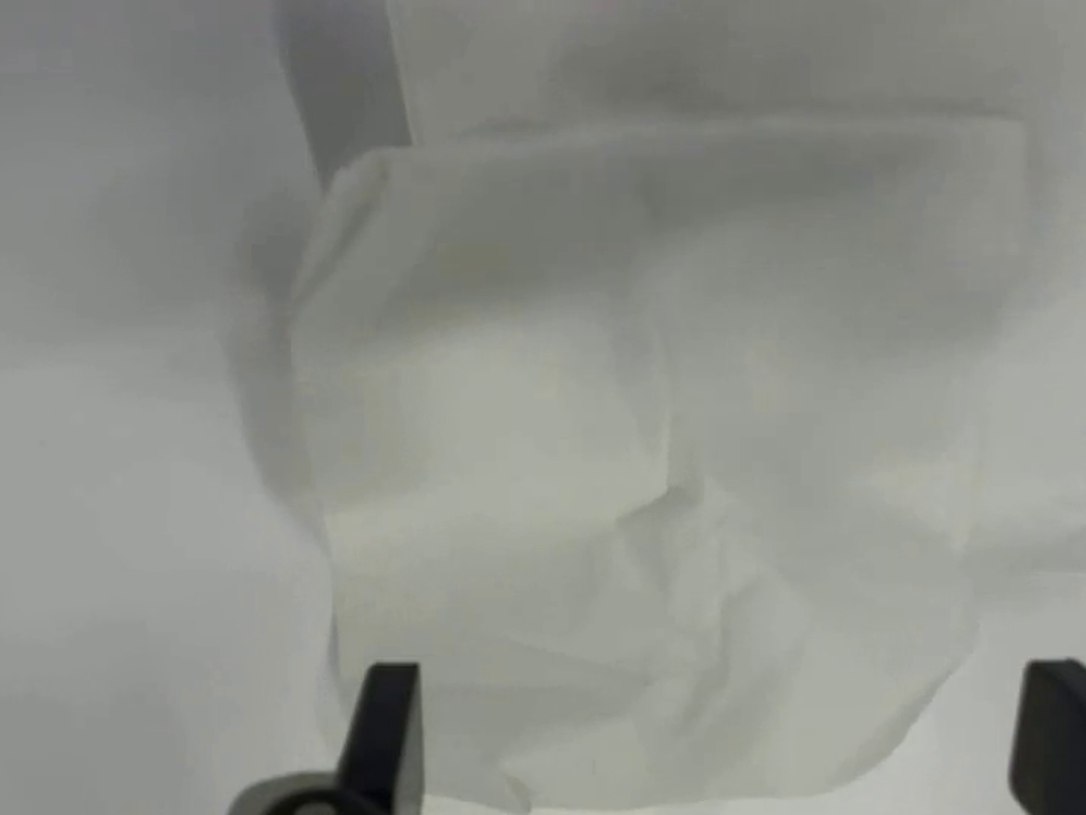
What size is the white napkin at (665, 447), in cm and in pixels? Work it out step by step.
True span ≈ 12.4 cm
Endpoints: (655, 125), (678, 802)
Apparent span = √((678 − 655)² + (802 − 125)²) = 677 px
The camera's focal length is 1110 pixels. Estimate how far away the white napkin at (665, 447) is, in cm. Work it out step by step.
Distance = focal length × true span ÷ apparent span = 1110 × 12.4 ÷ 677 = 20.3 cm
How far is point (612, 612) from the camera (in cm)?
20.6
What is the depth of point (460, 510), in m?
0.198
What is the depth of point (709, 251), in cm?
18.5
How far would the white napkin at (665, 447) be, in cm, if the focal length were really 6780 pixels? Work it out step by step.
Distance = focal length × true span ÷ apparent span = 6780 × 12.4 ÷ 677 = 124.2 cm
